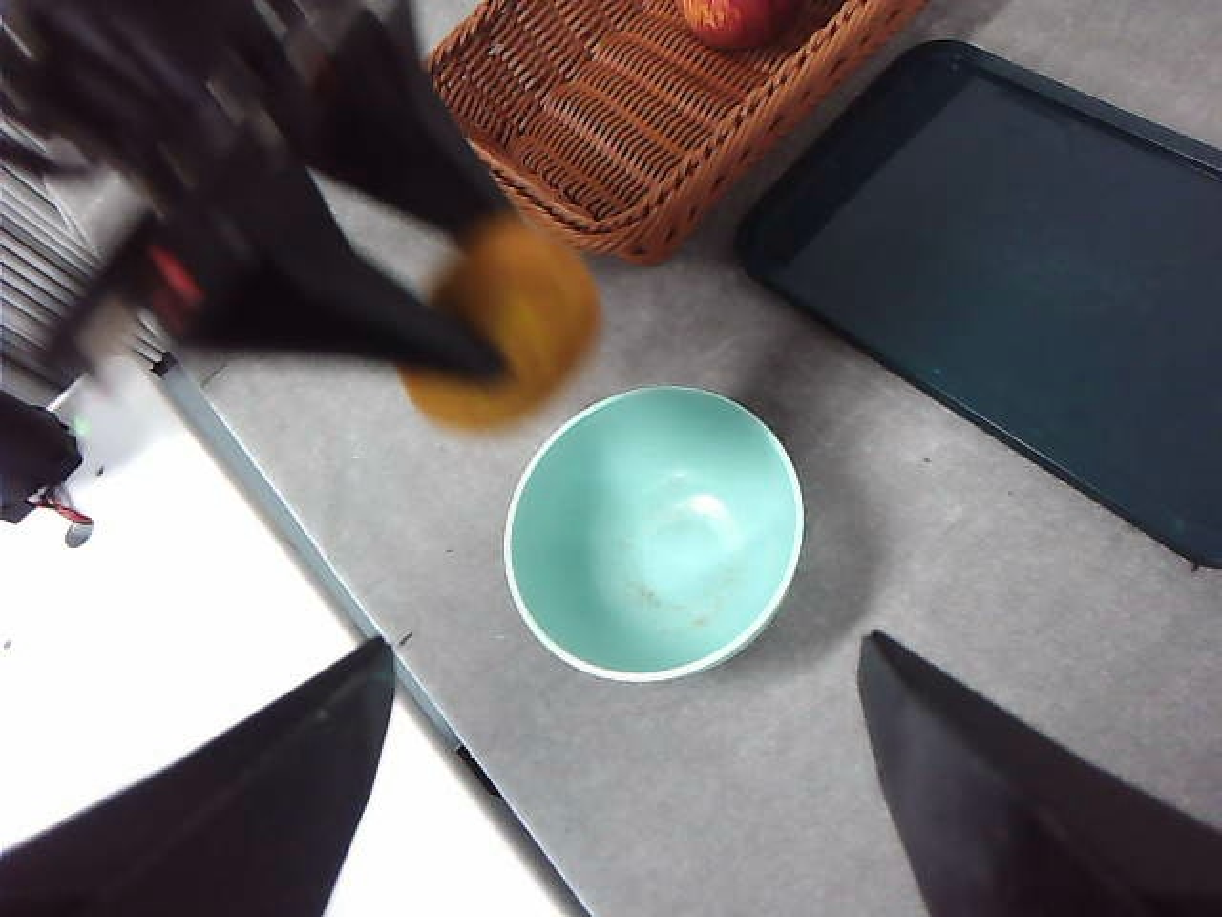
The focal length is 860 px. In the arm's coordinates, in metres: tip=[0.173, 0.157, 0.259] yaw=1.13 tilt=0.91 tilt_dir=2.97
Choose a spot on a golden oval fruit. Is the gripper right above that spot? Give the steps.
Golden oval fruit: pixel (501, 327)
Going straight down, the gripper lands at: (828, 823)
Gap right in the image ≈ -0.048 m
Gap up in the image ≈ 0.100 m
Image right, in the arm's axes = (cos(yaw), sin(yaw)) = (cos(1.13), sin(1.13)) = (0.427, 0.904)
Image up, in the arm's axes = (-sin(yaw), cos(yaw)) = (-0.904, 0.427)
Move = gap right × image right + gap up × image up = -0.048 × (0.427, 0.904) + 0.100 × (-0.904, 0.427) = (-0.111, -0.001) m
Goal = tip + move = (0.173, 0.157) + (-0.111, -0.001) = (0.062, 0.156) m
Distance to move = √((-0.111)² + (-0.001)²) = 0.111 m
Lined up (within 0.02 m)? 0.111 ≥ 0.02, so no
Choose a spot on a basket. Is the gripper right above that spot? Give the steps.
Basket: pixel (613, 117)
Going straight down, the gripper lands at: (828, 823)
Gap right in the image ≈ -0.076 m
Gap up in the image ≈ 0.365 m
Image right, in the arm's axes = (cos(yaw), sin(yaw)) = (cos(1.13), sin(1.13)) = (0.427, 0.904)
Image up, in the arm's axes = (-sin(yaw), cos(yaw)) = (-0.904, 0.427)
Move = gap right × image right + gap up × image up = -0.076 × (0.427, 0.904) + 0.365 × (-0.904, 0.427) = (-0.362, 0.087) m
Goal = tip + move = (0.173, 0.157) + (-0.362, 0.087) = (-0.189, 0.244) m
Distance to move = √((-0.362)² + 0.087²) = 0.372 m
Lined up (within 0.02 m)? 0.372 ≥ 0.02, so no
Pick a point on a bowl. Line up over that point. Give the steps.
Bowl: pixel (652, 533)
Going straight down, the gripper lands at: (828, 823)
Gap right in the image ≈ -0.063 m
Gap up in the image ≈ 0.120 m
Image right, in the arm's axes = (cos(yaw), sin(yaw)) = (cos(1.13), sin(1.13)) = (0.427, 0.904)
Image up, in the arm's axes = (-sin(yaw), cos(yaw)) = (-0.904, 0.427)
Move = gap right × image right + gap up × image up = -0.063 × (0.427, 0.904) + 0.120 × (-0.904, 0.427) = (-0.135, -0.006) m
Goal = tip + move = (0.173, 0.157) + (-0.135, -0.006) = (0.038, 0.151) m
Distance to move = √((-0.135)² + (-0.006)²) = 0.135 m
Lined up to begin with (within 0.02 m)? 0.135 ≥ 0.02, so no
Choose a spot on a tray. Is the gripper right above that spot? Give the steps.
Tray: pixel (1012, 268)
Going straight down, the gripper lands at: (828, 823)
Gap right in the image ≈ 0.106 m
Gap up in the image ≈ 0.225 m
Image right, in the arm's axes = (cos(yaw), sin(yaw)) = (cos(1.13), sin(1.13)) = (0.427, 0.904)
Image up, in the arm's axes = (-sin(yaw), cos(yaw)) = (-0.904, 0.427)
Move = gap right × image right + gap up × image up = 0.106 × (0.427, 0.904) + 0.225 × (-0.904, 0.427) = (-0.158, 0.192) m
Goal = tip + move = (0.173, 0.157) + (-0.158, 0.192) = (0.015, 0.349) m
Distance to move = √((-0.158)² + 0.192²) = 0.249 m
Lined up (within 0.02 m)? 0.249 ≥ 0.02, so no
